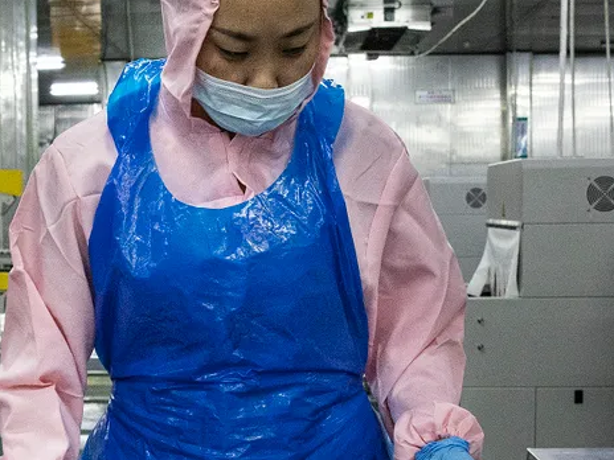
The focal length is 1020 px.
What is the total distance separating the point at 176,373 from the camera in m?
1.32

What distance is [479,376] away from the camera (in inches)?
152

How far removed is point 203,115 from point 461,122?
13649 mm

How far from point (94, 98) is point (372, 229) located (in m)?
15.7

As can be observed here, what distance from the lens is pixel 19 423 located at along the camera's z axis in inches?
46.0

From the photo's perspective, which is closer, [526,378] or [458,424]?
[458,424]

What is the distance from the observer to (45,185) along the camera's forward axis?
1328 mm

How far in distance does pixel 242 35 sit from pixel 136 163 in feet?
0.72

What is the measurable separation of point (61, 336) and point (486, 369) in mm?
2796

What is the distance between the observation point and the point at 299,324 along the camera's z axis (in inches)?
52.7

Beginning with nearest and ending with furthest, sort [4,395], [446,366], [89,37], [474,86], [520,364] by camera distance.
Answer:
[4,395] < [446,366] < [520,364] < [89,37] < [474,86]

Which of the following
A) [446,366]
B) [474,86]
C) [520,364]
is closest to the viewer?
[446,366]

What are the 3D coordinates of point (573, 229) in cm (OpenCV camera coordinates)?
(94, 0, 380)

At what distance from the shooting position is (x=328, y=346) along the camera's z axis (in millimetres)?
1366

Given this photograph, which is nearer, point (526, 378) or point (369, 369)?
point (369, 369)

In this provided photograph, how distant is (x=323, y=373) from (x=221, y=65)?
0.43m

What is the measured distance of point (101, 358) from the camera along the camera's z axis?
1424 mm

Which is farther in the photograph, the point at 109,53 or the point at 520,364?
the point at 109,53

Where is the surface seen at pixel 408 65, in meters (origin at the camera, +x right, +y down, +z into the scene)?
(1.38, -2.31, 14.74)

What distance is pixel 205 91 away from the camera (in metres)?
1.36

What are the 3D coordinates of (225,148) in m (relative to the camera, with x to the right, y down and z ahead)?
(-0.11, -0.11, 1.41)

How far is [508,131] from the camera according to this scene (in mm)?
14670

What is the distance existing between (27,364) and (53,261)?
16 centimetres
